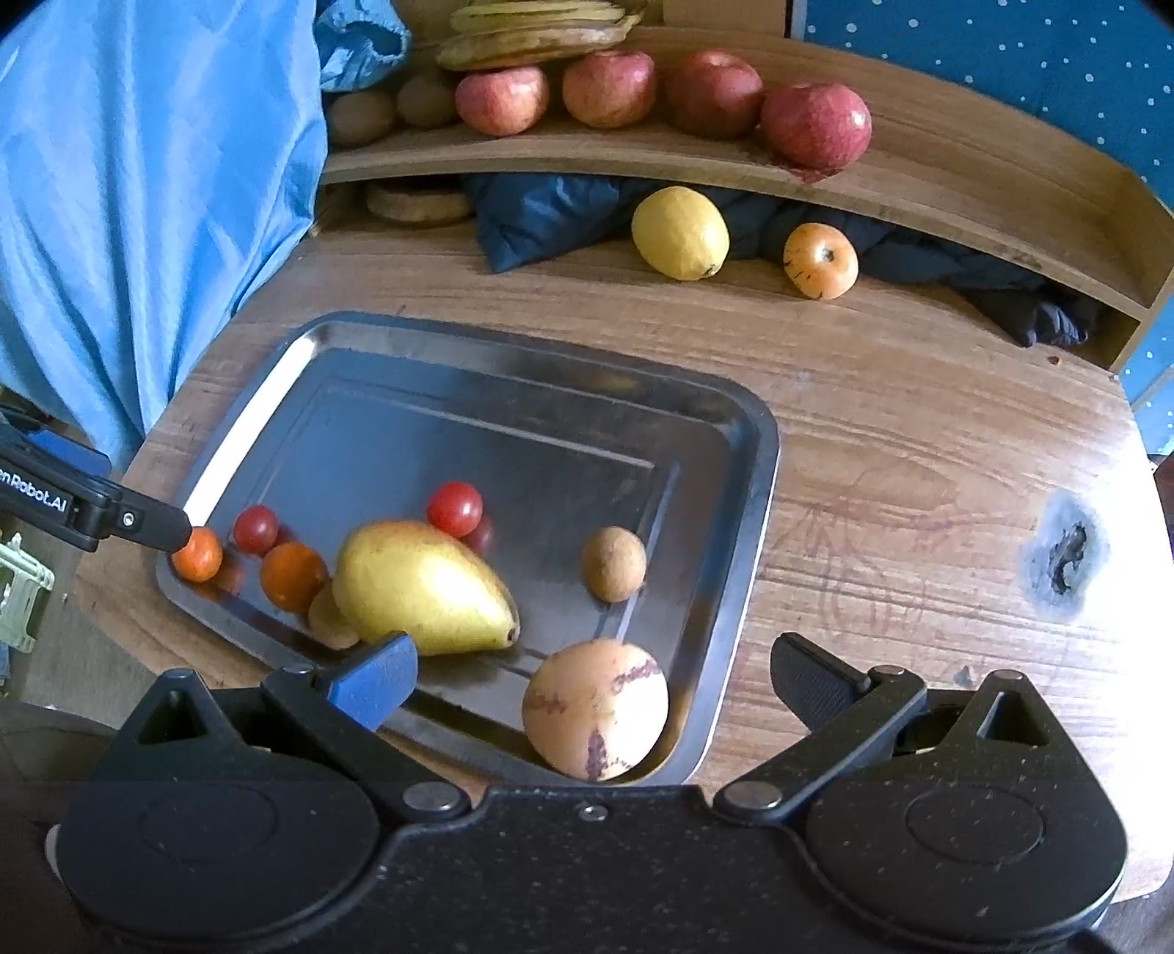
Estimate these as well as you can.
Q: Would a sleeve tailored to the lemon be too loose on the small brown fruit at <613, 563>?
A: Yes.
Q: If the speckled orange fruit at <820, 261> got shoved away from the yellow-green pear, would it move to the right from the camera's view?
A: Yes.
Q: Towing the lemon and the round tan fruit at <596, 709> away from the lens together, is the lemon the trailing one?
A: No.
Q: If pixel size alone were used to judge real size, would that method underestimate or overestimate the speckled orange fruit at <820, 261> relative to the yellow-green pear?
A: Underestimate.
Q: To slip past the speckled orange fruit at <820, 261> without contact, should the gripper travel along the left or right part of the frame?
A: Left.
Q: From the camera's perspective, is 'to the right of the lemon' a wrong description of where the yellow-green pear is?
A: Yes.
